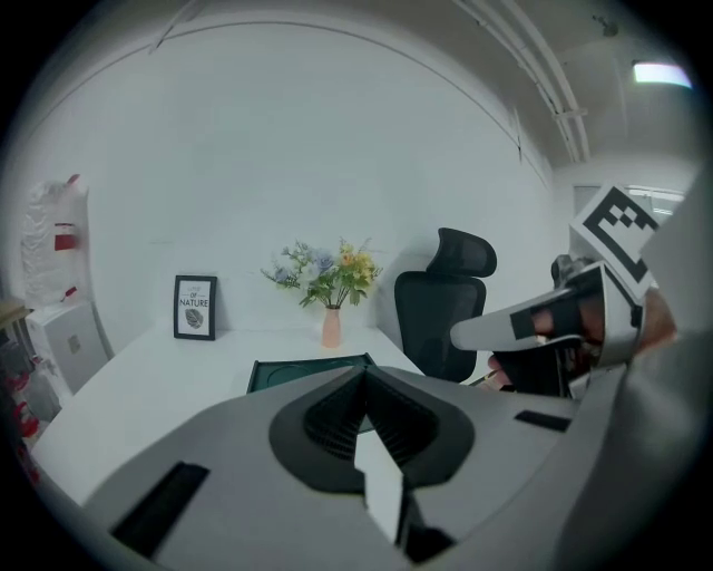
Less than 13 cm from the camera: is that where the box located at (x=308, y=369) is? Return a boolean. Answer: False
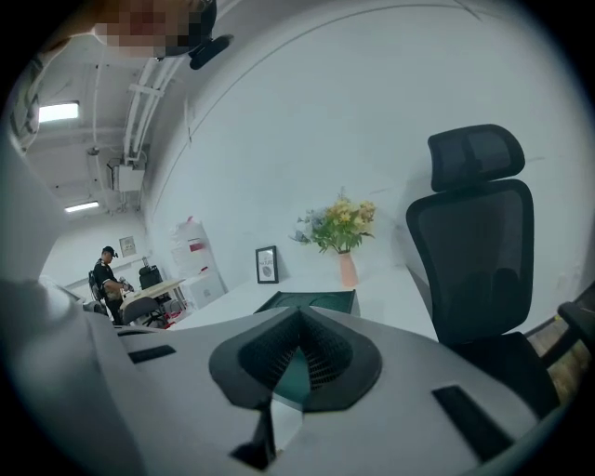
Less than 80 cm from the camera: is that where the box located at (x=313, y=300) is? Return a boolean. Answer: True
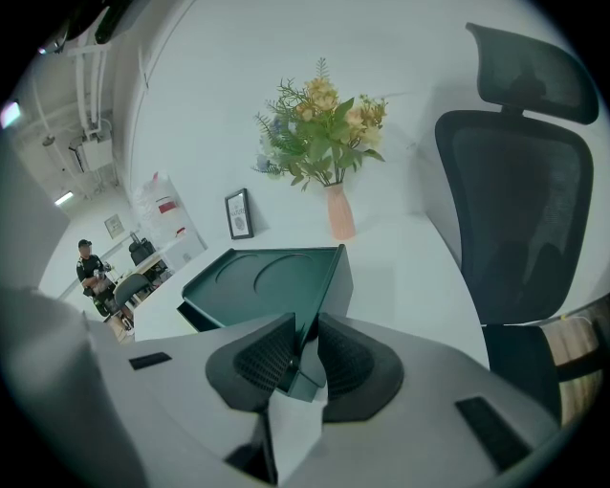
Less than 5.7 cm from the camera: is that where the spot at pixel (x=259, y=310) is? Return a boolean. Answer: False
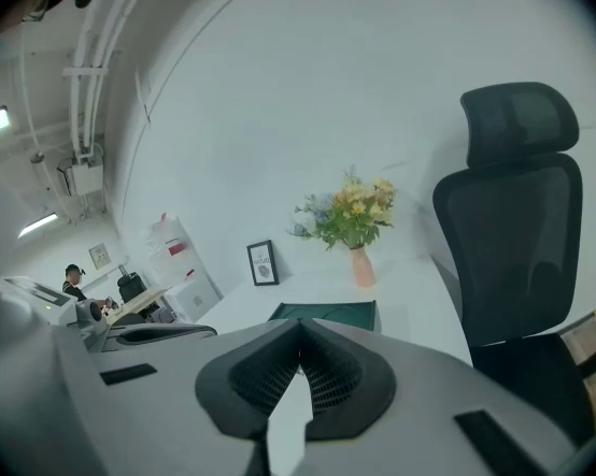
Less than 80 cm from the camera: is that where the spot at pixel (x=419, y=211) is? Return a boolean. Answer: True
